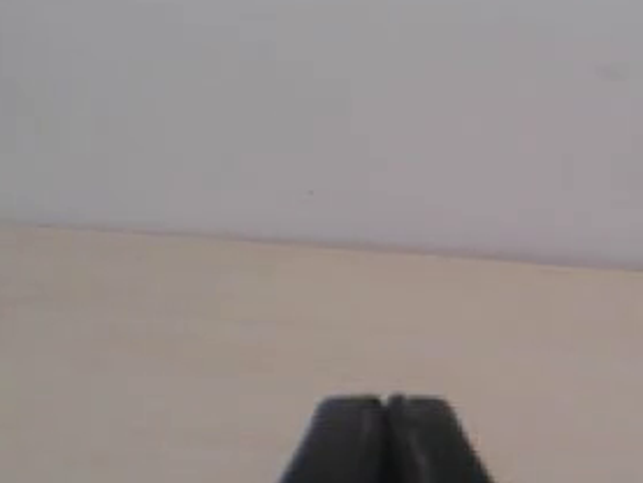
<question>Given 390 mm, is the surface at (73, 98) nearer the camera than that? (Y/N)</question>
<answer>N</answer>
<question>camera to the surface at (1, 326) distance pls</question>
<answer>It's 619 mm away.</answer>
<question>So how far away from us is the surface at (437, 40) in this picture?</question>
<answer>Around 653 mm.</answer>
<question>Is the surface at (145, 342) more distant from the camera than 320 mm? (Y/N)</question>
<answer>Y</answer>
